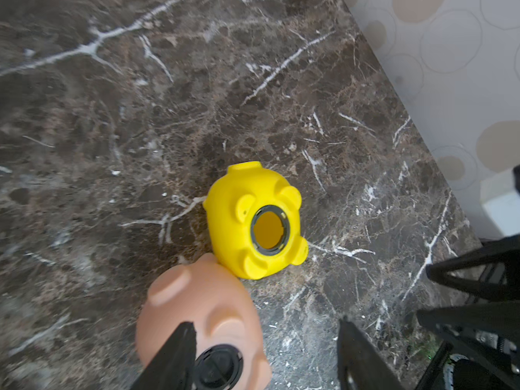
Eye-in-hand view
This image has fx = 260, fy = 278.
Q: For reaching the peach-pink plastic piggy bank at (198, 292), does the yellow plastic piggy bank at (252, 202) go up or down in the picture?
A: down
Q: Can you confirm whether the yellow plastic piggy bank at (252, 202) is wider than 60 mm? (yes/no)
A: yes
